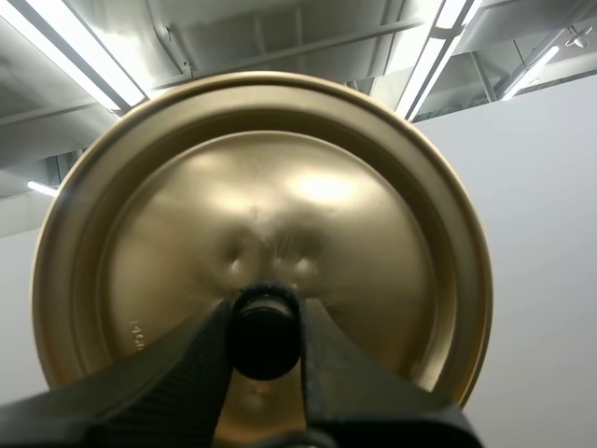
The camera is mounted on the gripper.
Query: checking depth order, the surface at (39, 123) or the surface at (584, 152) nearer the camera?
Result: The surface at (584, 152).
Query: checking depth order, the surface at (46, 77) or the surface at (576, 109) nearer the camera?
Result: The surface at (576, 109).
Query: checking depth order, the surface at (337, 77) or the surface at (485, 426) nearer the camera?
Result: The surface at (485, 426).
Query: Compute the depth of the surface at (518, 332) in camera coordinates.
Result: 47.5 cm.
